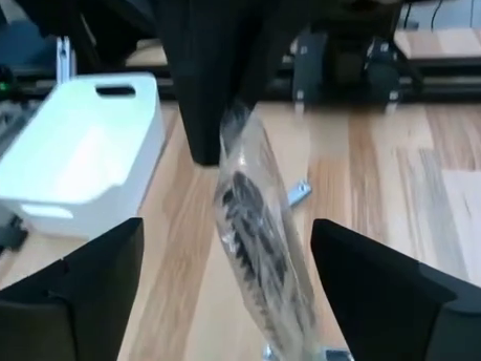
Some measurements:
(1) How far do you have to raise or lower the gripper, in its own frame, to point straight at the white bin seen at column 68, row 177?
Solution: Down by 9.8 cm.
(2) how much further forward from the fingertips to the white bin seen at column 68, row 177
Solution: Roughly 30.2 cm.
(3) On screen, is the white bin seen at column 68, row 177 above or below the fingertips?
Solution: Above.
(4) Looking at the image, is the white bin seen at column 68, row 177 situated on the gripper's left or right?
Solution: Left.
